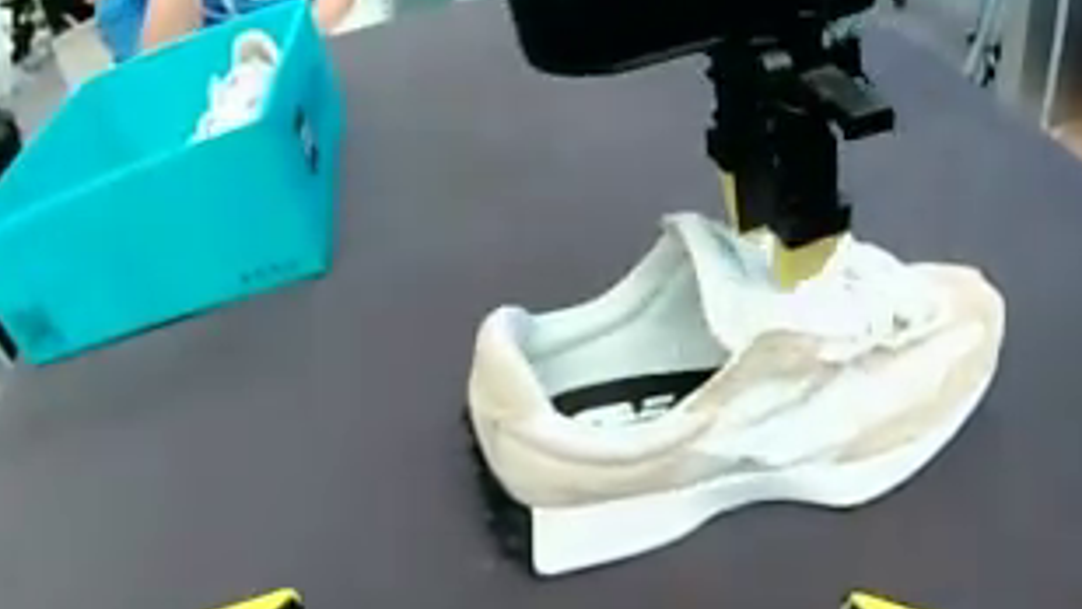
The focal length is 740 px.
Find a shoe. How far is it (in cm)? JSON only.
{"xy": [726, 400], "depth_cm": 29.2}
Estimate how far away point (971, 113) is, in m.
0.61
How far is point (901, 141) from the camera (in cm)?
58.0
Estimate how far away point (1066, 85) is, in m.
1.78
